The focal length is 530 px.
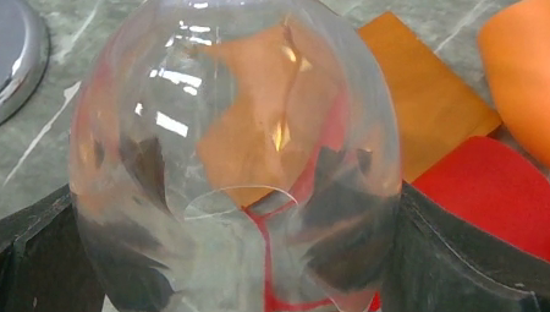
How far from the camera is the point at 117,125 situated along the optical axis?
0.317 feet

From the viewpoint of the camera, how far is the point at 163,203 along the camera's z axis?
9.9cm

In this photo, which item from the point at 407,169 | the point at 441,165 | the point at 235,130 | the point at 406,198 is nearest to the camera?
the point at 235,130

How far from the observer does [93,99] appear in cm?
10.0

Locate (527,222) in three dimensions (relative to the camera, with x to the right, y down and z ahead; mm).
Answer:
(132, 34, 283)

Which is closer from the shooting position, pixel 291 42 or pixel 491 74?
pixel 291 42

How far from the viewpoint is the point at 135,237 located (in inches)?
4.01

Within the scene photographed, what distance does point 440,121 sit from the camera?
36.4 centimetres

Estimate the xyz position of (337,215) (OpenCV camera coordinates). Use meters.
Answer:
(0.013, 0.012, 0.108)

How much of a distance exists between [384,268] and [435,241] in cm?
3.4

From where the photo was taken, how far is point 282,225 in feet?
0.338

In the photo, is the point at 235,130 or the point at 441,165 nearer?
the point at 235,130

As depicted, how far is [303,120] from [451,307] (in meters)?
0.040

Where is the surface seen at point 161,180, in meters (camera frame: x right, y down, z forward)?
(-0.021, 0.004, 0.097)

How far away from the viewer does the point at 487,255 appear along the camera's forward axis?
8.7 centimetres

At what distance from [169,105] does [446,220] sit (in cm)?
5.8

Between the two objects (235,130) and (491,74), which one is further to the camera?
(491,74)

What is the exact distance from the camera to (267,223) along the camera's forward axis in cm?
10.2

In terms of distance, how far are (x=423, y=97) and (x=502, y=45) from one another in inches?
2.42

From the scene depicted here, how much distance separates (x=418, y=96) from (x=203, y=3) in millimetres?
301

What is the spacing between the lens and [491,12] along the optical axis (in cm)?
41.9

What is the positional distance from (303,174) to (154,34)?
38 millimetres

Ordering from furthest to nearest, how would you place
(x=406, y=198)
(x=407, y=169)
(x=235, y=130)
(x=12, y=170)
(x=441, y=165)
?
1. (x=12, y=170)
2. (x=407, y=169)
3. (x=441, y=165)
4. (x=406, y=198)
5. (x=235, y=130)
